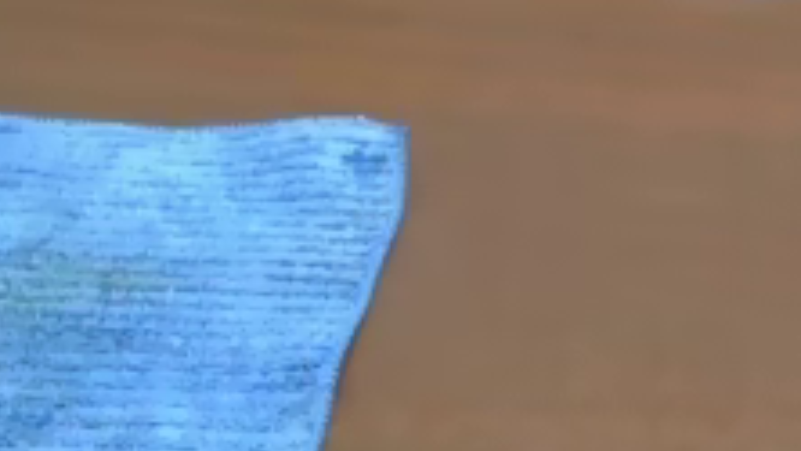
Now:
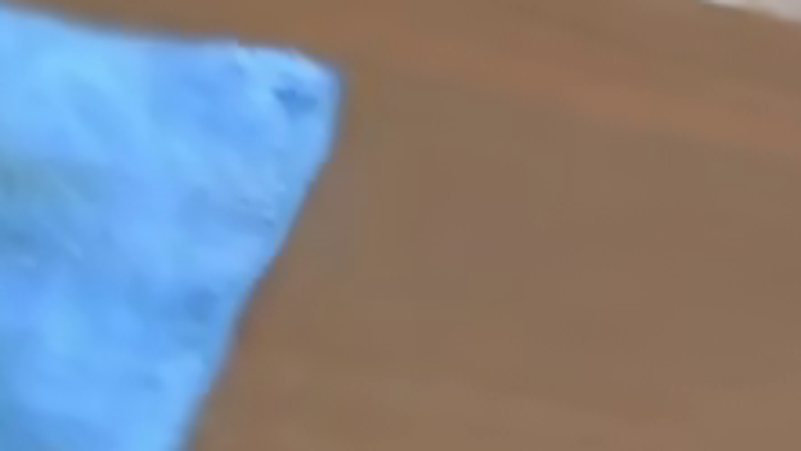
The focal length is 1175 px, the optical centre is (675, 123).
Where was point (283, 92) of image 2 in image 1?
[350, 155]
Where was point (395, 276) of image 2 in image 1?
[482, 315]
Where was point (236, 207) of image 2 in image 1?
[320, 273]
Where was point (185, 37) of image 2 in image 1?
[253, 118]
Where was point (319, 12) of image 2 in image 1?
[377, 71]
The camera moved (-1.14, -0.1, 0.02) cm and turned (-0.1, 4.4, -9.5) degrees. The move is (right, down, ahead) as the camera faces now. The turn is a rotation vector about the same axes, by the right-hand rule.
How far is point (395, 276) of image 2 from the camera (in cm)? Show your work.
Same point in image 1: (482, 315)
Lens distortion: small
Without the rotation = (482, 315) rotated by (0.1, -4.4, 9.5) degrees = (359, 274)
Disparity in x = 359 - 395 = -36 px
Pixels from centre = 359 - 675 = -316 px
Depth = (focal length · move right - pixels from centre · move ahead) / disparity = (1175 · (-1.14) - (-316) · 0.02) / (-36) = (-1339.5 - (-6.32)) / (-36) = -1333.18 / (-36) = 37.0 cm
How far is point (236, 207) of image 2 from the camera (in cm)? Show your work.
Same point in image 1: (320, 273)
Lens distortion: small
Without the rotation = (320, 273) rotated by (0.1, -4.4, 9.5) degrees = (199, 205)
Disparity in x = 199 - 236 = -37 px
Pixels from centre = 199 - 675 = -476 px
Depth = (focal length · move right - pixels from centre · move ahead) / disparity = (1175 · (-1.14) - (-476) · 0.02) / (-37) = (-1339.5 - (-9.52)) / (-37) = -1329.98 / (-37) = 35.9 cm
